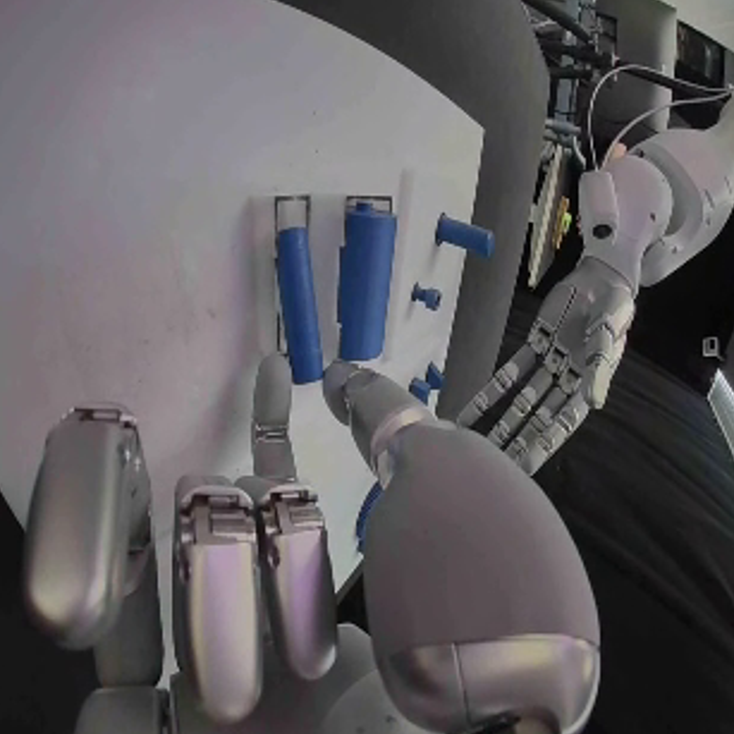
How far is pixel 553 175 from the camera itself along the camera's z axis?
133.1 cm

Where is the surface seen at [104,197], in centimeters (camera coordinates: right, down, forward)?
(-7.5, -4.4, 7.2)

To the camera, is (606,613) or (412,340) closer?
(412,340)

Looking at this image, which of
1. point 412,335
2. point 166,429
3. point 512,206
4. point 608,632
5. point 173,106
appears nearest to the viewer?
point 173,106

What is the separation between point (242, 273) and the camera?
0.124 metres

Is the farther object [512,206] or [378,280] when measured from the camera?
[512,206]

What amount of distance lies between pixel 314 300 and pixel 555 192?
1.745 m

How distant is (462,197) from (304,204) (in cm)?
21.3

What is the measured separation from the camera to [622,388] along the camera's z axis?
4.716ft

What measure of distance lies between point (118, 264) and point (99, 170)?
24 millimetres

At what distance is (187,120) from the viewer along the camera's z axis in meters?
0.087

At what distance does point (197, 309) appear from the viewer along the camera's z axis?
0.362ft

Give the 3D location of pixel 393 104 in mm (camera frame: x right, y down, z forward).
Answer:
(18, -125, 173)

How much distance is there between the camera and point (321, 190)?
14.8cm

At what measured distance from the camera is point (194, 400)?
118 mm

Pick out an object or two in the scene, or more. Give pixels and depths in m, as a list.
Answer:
- thick cylinder (364, 271): 0.148 m

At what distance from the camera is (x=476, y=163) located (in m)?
0.304

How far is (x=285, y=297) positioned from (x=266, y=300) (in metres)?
0.017
